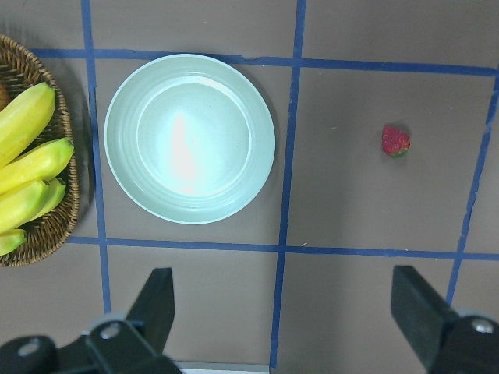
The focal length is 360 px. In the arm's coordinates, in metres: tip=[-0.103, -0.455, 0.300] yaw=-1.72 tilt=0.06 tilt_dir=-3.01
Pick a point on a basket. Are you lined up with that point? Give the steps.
Basket: at (21, 69)
Going straight down, the gripper lands at: (266, 156)
Gap right in the picture ≈ -0.277 m
Gap up in the picture ≈ 0.104 m
Picture right, in the arm's axes = (cos(yaw), sin(yaw)) = (cos(-1.72), sin(-1.72)) = (-0.149, -0.989)
Picture up, in the arm's axes = (-sin(yaw), cos(yaw)) = (0.989, -0.149)
Move = gap right · picture right + gap up · picture up = -0.277 · (-0.149, -0.989) + 0.104 · (0.989, -0.149) = (0.144, 0.258) m
Target = tip + move = (-0.103, -0.455) + (0.144, 0.258) = (0.041, -0.197) m
Distance to move = √(0.144² + 0.258²) = 0.295 m
Lined up (within 0.02 m)? 0.295 ≥ 0.02, so no
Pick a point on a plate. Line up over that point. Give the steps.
Plate: at (189, 136)
Going straight down, the gripper lands at: (266, 156)
Gap right in the picture ≈ -0.092 m
Gap up in the picture ≈ 0.024 m
Picture right, in the arm's axes = (cos(yaw), sin(yaw)) = (cos(-1.72), sin(-1.72)) = (-0.149, -0.989)
Picture up, in the arm's axes = (-sin(yaw), cos(yaw)) = (0.989, -0.149)
Move = gap right · picture right + gap up · picture up = -0.092 · (-0.149, -0.989) + 0.024 · (0.989, -0.149) = (0.037, 0.087) m
Target = tip + move = (-0.103, -0.455) + (0.037, 0.087) = (-0.066, -0.368) m
Distance to move = √(0.037² + 0.087²) = 0.095 m
Lined up before the move (within 0.02 m)? 0.095 ≥ 0.02, so no
